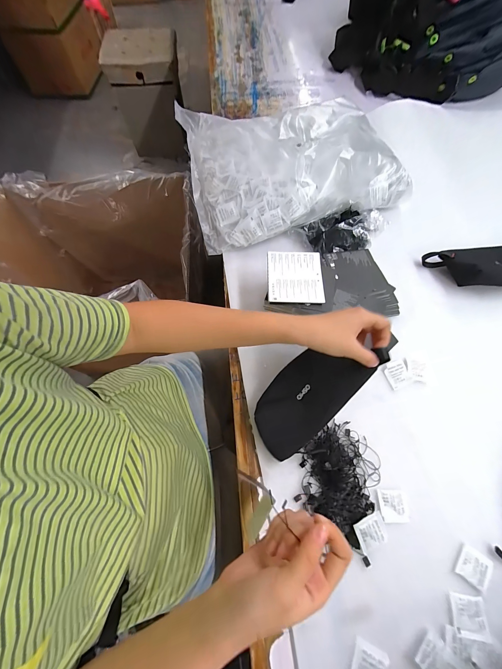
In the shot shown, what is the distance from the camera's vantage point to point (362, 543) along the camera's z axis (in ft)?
1.11

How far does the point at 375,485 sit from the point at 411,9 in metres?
1.25

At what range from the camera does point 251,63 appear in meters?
0.88

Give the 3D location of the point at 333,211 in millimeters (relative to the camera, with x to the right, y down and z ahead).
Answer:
(172, -259, 537)

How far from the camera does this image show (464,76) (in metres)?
0.74

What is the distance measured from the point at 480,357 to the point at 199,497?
54.3cm

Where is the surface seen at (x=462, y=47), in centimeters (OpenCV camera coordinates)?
(59.7, -81.1, 72.2)

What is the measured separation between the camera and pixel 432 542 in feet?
1.14

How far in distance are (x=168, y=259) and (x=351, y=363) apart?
0.92 meters

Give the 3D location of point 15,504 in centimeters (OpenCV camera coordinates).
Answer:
(-17.2, 12.5, 18.9)

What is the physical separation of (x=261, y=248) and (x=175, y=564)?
536mm

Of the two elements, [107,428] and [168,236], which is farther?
[168,236]

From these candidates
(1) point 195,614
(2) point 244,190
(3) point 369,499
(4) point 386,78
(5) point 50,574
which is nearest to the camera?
(5) point 50,574

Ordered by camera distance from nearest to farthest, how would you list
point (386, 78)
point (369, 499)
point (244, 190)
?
point (369, 499) → point (244, 190) → point (386, 78)

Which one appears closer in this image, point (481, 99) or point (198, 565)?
point (198, 565)

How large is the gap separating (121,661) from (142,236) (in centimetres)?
103.6

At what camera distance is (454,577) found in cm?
33.3

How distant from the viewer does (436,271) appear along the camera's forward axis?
1.719ft

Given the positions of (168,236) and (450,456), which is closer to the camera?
(450,456)

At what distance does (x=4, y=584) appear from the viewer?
0.17 metres

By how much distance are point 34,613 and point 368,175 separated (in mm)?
759

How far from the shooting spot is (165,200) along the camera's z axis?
875mm

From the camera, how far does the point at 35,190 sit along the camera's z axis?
2.549 ft
